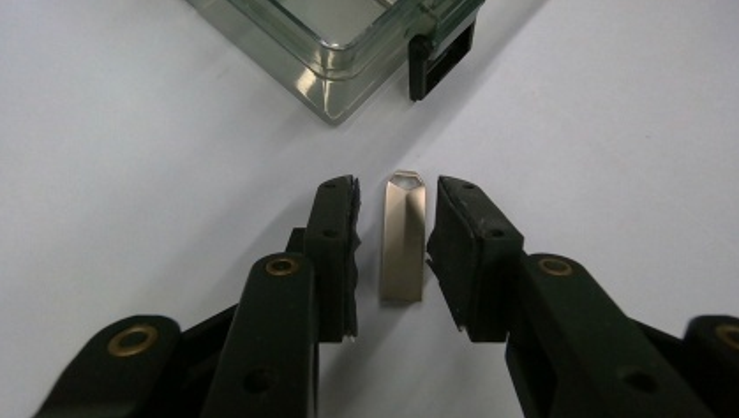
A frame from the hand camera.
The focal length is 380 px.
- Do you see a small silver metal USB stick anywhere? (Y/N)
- Y
